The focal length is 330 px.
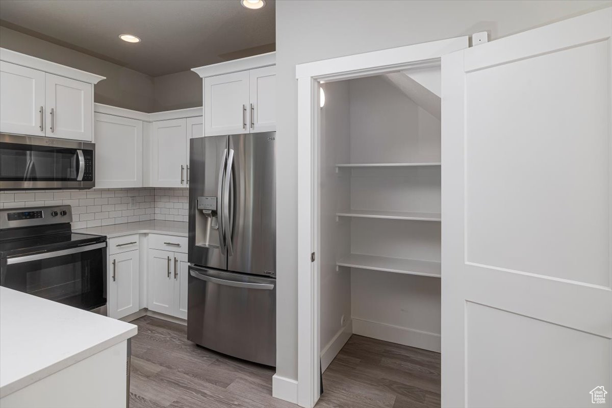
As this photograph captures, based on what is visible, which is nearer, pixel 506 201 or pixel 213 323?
pixel 506 201

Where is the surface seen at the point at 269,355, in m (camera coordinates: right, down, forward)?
(-0.27, 1.10, 2.43)

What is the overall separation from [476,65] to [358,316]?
95.9 inches

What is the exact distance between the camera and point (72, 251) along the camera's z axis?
2.77 m

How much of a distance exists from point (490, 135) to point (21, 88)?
3250 mm

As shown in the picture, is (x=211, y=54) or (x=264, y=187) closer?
(x=264, y=187)

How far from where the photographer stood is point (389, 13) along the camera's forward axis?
1.81m

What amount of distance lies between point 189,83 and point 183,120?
70 cm

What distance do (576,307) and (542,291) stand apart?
0.37 feet

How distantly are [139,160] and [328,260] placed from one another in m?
2.43

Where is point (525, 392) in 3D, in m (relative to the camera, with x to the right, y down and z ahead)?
(0.91, 0.78, 1.38)

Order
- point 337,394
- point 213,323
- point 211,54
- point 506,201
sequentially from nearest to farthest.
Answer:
point 506,201 → point 337,394 → point 213,323 → point 211,54

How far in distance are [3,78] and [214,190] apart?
1.74 m

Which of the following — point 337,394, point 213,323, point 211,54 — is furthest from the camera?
point 211,54

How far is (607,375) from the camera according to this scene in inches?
46.4

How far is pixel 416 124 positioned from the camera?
288 cm

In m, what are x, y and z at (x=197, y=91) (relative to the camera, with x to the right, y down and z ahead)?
(-1.27, -1.33, 3.91)

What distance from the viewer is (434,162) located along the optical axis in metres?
2.69

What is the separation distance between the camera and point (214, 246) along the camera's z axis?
2645mm

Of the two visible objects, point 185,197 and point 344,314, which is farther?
point 185,197

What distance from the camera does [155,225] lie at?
3658 millimetres

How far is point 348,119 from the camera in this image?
10.1 feet

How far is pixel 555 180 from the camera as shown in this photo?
4.22 feet
